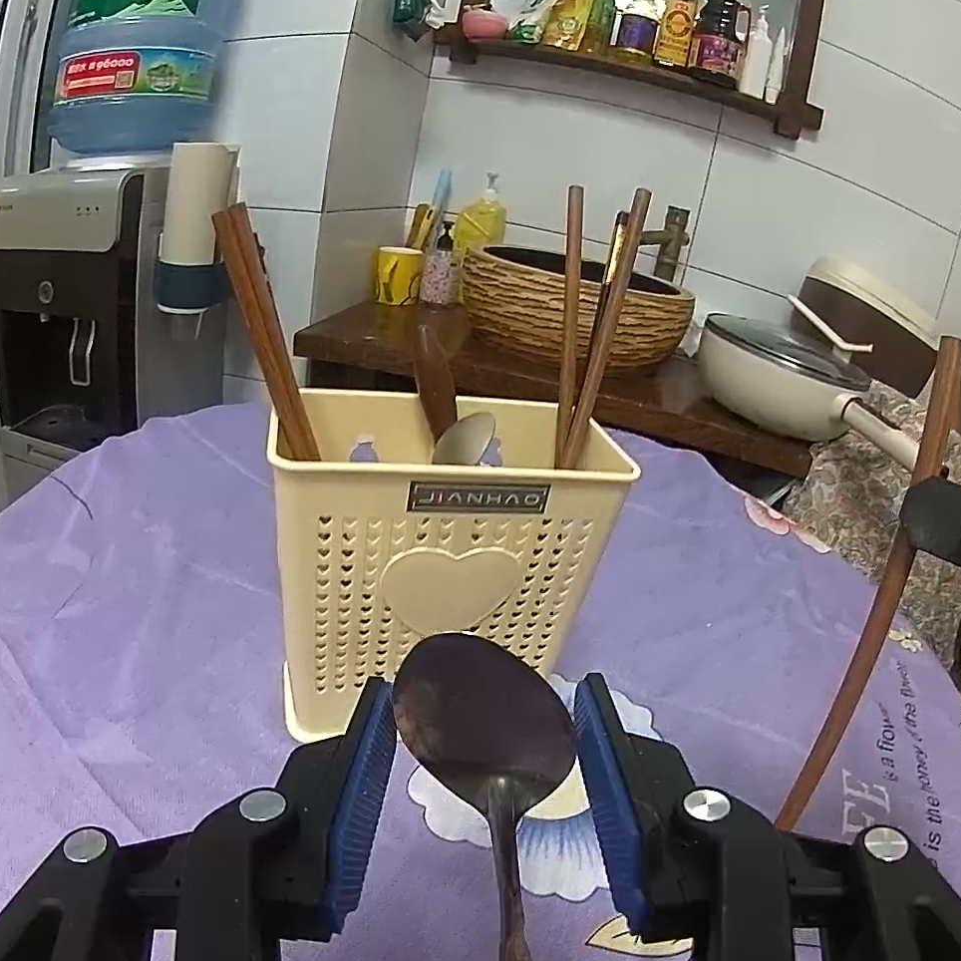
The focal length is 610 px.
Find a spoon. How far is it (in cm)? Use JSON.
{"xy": [480, 719], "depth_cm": 11.3}
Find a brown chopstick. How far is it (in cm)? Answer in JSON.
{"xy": [237, 242], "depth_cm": 18.8}
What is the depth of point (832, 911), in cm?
6.0
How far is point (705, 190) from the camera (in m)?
1.024
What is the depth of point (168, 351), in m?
0.783
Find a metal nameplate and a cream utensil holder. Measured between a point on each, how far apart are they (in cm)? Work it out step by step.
Metal nameplate: pixel (448, 498), depth: about 21.7 cm
Cream utensil holder: pixel (398, 548), depth: about 22.4 cm
Gap across the image: about 2.6 cm
Depth gap = 22.4 - 21.7 = 0.7 cm
Straight-line distance = sqrt(gap across the image^2 + depth gap^2) = sqrt(2.6^2 + 0.7^2) = 2.7 cm
